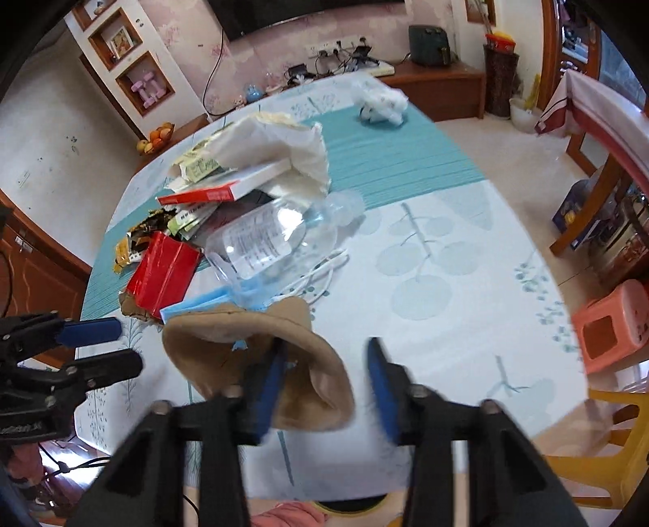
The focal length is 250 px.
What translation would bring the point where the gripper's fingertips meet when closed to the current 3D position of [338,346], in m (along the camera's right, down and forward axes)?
(0.008, 0.010, 0.037)

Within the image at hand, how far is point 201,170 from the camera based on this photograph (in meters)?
0.285

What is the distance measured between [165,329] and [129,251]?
0.222 m

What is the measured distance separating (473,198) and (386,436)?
208 mm

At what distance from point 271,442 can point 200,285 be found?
0.162 metres

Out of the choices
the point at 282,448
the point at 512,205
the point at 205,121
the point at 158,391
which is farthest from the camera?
the point at 205,121

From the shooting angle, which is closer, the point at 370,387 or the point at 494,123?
the point at 370,387

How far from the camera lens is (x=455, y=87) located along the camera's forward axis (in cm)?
100.3

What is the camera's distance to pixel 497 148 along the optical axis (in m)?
1.038

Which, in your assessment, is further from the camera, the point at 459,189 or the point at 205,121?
the point at 205,121

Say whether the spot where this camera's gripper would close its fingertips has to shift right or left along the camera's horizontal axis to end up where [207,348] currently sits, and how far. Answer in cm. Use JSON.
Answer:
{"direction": "left", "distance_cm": 7.1}

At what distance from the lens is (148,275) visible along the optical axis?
19.4 centimetres

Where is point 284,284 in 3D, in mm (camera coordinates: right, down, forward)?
(-33, 4, 201)

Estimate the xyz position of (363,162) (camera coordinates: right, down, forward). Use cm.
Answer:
(4.1, -12.6, 24.5)

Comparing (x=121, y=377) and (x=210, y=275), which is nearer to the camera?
(x=121, y=377)

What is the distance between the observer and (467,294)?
156 millimetres

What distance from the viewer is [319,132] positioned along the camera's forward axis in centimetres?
17.7

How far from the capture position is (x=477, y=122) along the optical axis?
1.177 metres

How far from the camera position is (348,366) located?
15.8cm

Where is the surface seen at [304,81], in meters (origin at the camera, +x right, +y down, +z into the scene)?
(-0.113, -1.093, 1.049)

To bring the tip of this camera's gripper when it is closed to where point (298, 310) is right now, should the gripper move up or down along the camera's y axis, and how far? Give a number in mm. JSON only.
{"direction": "up", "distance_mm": 21}

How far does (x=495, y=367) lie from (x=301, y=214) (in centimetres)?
19.7

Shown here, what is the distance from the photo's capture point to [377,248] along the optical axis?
0.193 m

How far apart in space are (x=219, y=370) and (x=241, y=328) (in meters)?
0.064

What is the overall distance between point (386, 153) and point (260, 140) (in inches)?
5.35

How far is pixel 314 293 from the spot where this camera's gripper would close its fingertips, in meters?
0.067

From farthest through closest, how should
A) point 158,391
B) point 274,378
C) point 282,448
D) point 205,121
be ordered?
point 205,121 → point 158,391 → point 282,448 → point 274,378
